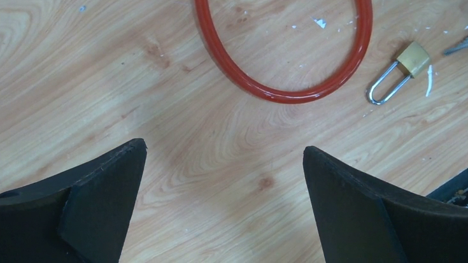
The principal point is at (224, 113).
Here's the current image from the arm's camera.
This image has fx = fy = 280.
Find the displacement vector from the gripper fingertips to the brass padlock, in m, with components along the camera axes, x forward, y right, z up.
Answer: (0.129, 0.192, 0.070)
